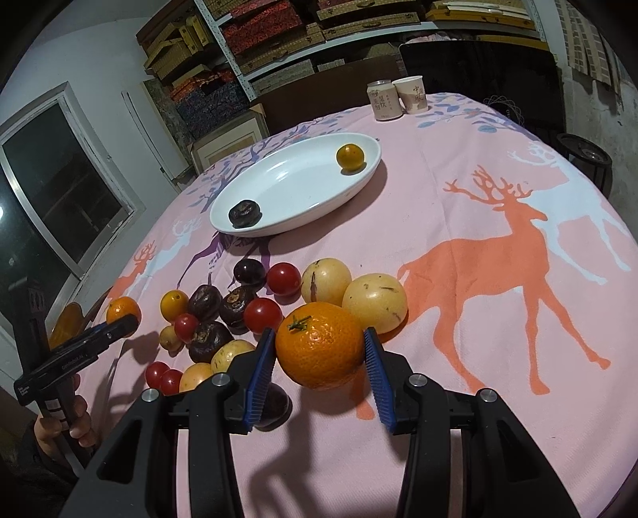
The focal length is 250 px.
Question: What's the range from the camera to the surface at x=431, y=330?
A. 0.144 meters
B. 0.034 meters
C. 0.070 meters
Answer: A.

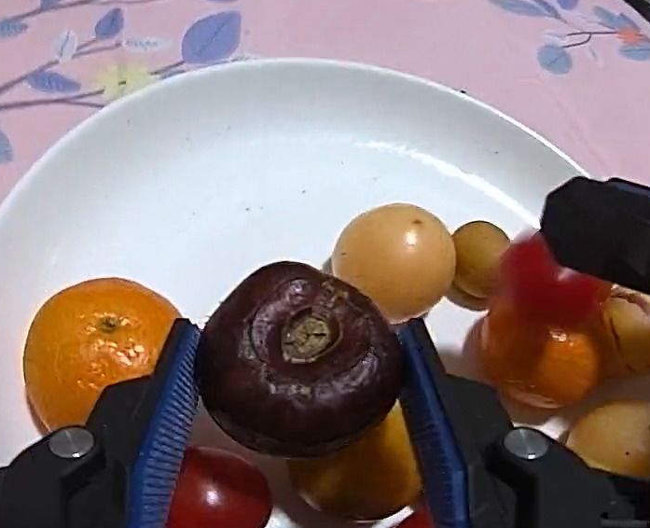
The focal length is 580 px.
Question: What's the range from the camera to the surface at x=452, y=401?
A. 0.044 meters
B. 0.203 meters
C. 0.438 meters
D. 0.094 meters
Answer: D.

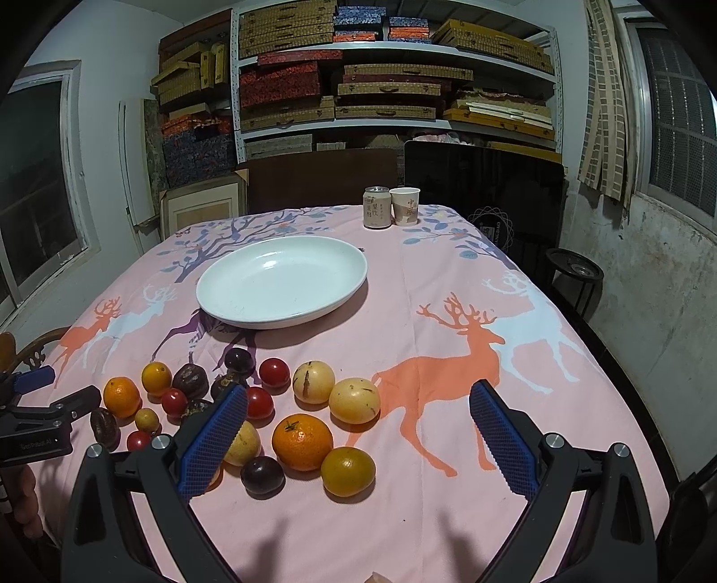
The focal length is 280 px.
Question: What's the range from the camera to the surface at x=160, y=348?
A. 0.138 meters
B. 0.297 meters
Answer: B.

